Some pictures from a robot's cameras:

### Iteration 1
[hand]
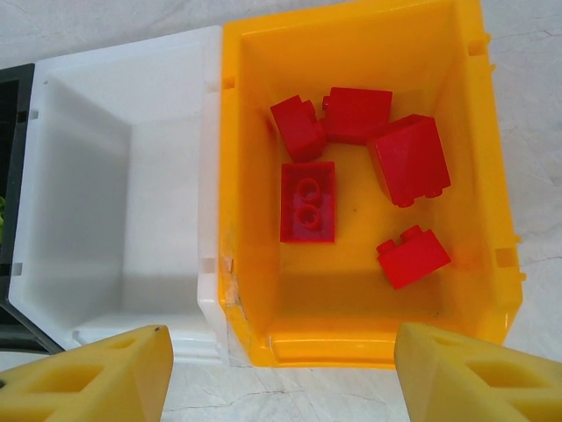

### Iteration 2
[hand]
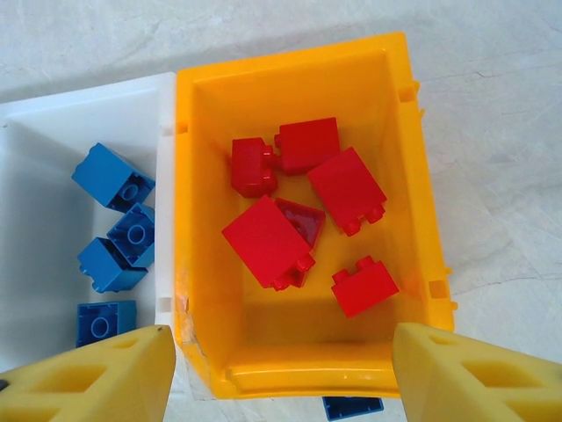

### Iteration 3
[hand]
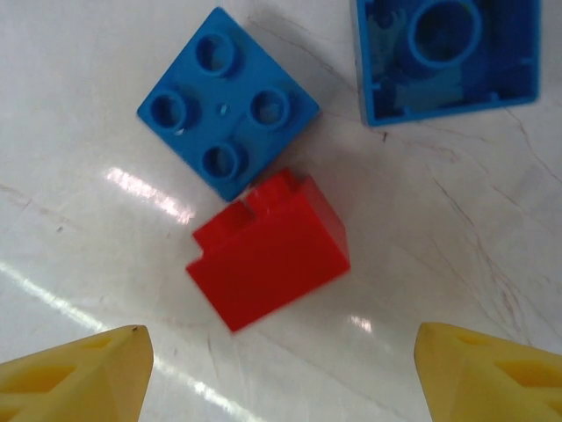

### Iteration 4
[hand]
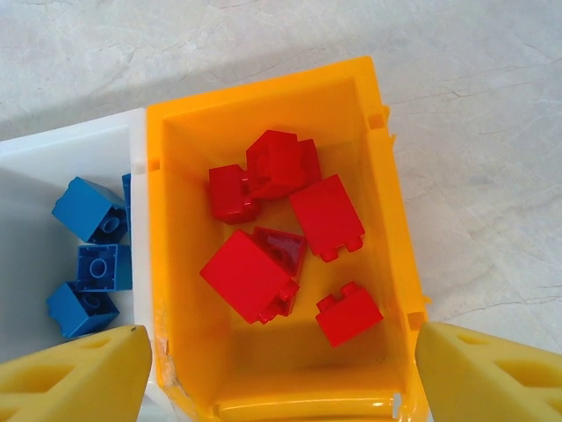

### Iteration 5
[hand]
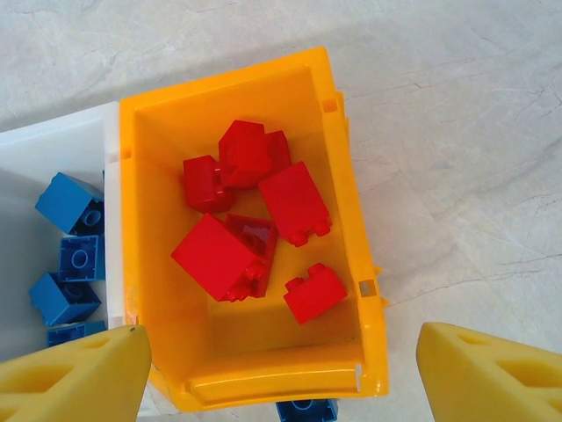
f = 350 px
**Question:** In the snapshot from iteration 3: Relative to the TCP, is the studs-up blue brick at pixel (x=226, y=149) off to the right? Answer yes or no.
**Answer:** no

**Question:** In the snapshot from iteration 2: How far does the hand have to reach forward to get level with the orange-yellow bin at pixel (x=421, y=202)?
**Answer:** around 7.1cm

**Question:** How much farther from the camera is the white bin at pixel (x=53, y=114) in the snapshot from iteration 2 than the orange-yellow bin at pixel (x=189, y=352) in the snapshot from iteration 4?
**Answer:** 3.3cm

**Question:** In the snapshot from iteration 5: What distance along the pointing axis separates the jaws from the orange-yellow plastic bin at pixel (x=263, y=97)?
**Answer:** around 13.2cm

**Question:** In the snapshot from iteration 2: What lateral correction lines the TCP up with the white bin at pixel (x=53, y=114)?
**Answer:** 13.8cm to the left

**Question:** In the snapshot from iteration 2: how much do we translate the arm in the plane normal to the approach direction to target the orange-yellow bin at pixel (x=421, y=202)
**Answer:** 6.2cm to the right / 0.9cm up

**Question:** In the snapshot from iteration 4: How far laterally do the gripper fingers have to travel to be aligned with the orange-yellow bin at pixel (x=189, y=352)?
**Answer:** 4.6cm to the left

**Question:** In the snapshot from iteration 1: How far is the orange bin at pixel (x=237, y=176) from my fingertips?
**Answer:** around 8.8cm

